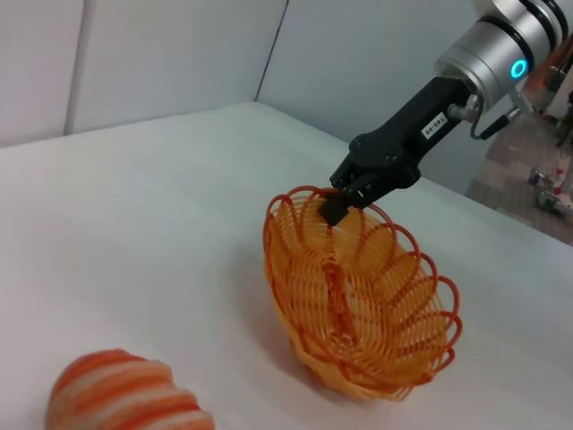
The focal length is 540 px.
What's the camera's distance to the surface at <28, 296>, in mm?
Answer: 311 millimetres
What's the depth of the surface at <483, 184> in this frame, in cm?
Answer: 298.6 centimetres
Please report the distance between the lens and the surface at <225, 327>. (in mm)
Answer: 345 millimetres
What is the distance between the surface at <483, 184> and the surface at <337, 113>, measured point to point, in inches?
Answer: 94.3 inches
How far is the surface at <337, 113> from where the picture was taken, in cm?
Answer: 81.6 centimetres
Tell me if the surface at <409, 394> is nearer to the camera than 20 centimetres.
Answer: No
